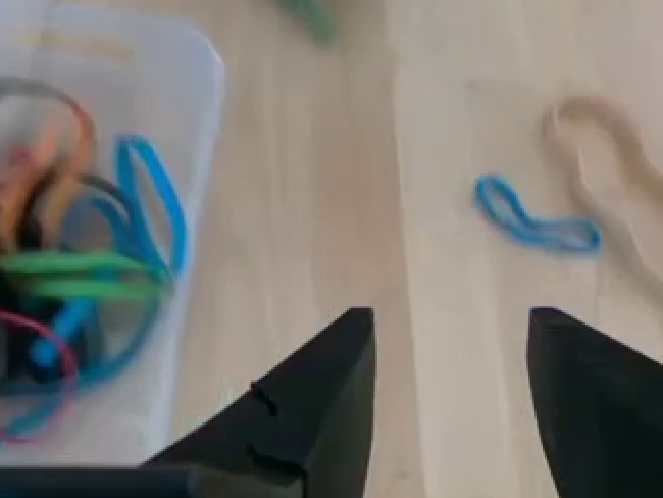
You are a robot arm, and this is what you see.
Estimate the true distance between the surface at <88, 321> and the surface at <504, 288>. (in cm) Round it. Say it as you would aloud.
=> Twenty centimetres
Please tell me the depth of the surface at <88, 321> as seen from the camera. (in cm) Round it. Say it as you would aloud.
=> Twenty-eight centimetres
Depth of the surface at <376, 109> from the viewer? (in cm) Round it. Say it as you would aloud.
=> Thirty-seven centimetres
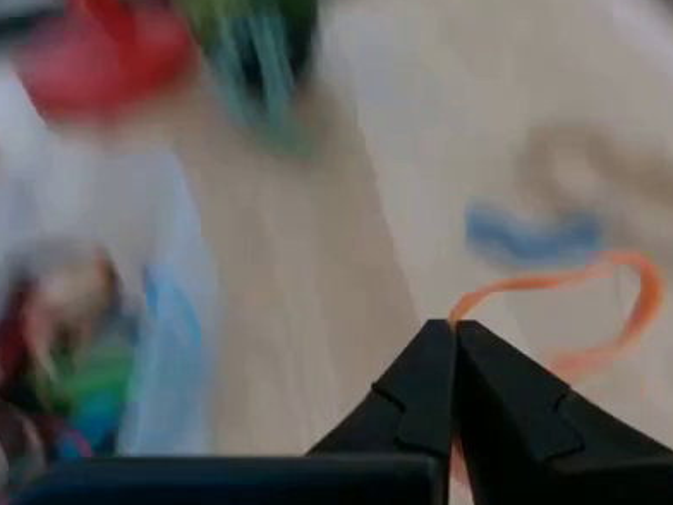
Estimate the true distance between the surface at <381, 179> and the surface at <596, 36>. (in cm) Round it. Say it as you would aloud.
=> Twenty-three centimetres
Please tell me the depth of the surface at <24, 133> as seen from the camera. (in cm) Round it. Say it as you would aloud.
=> Forty-seven centimetres
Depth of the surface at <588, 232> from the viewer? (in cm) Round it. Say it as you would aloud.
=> Thirty centimetres
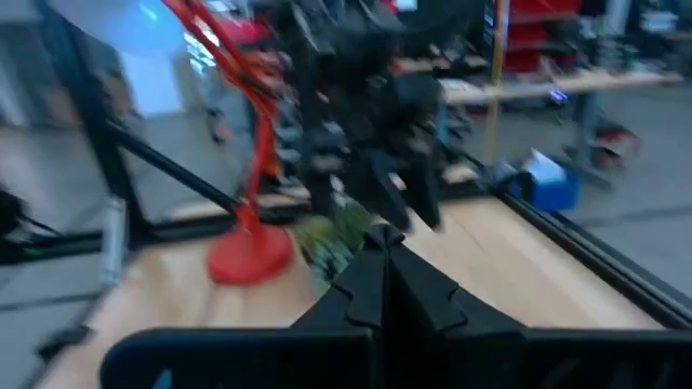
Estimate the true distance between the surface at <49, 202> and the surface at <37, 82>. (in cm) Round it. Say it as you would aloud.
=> Two hundred seventy-six centimetres
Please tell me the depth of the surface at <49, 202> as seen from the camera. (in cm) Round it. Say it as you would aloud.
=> Three hundred fourteen centimetres
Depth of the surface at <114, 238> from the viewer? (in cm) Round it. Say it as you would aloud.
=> Sixty centimetres
